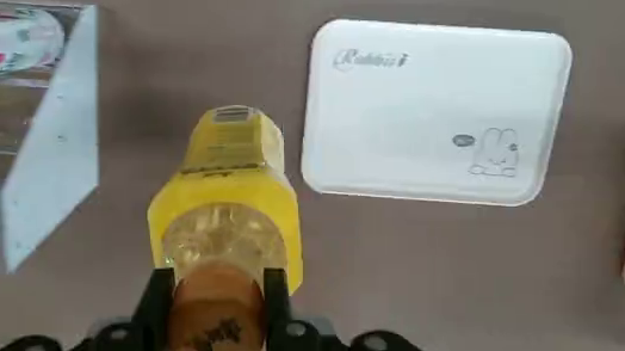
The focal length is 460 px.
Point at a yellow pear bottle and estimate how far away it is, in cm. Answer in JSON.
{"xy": [223, 220], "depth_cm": 16.6}
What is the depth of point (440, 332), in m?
0.650
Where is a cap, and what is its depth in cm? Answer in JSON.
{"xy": [217, 308], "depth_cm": 13.2}
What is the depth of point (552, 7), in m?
0.535
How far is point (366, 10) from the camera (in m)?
0.548
